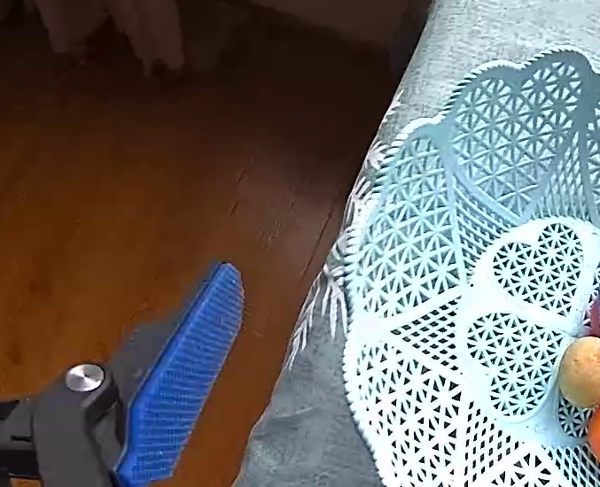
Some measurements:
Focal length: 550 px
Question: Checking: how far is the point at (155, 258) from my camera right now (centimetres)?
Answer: 98.6 centimetres

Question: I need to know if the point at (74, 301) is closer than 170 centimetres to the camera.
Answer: yep

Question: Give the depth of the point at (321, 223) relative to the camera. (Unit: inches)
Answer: 38.5 inches

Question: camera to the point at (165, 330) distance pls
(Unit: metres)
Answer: 0.101 metres

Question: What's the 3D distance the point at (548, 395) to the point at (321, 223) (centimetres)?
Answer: 78.1 centimetres

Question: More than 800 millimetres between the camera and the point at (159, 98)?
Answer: yep

